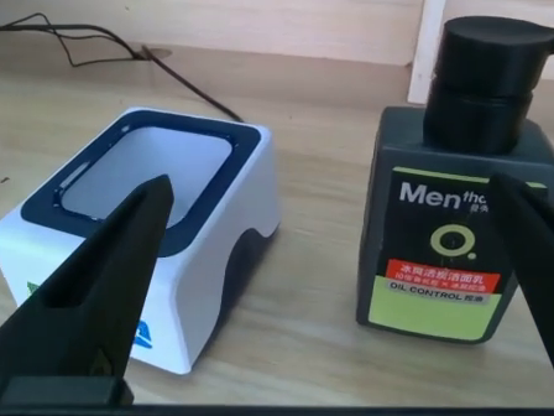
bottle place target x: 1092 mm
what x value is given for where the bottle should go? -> The bottle's place target x is 1092 mm.
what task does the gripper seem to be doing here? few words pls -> Reaching to grasp the bottle
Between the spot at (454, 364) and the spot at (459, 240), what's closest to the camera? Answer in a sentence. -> The closer one is the spot at (459, 240).
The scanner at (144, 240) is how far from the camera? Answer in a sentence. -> I'd say 10.2 cm.
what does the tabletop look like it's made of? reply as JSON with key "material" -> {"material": "wood"}
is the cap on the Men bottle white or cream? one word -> Black
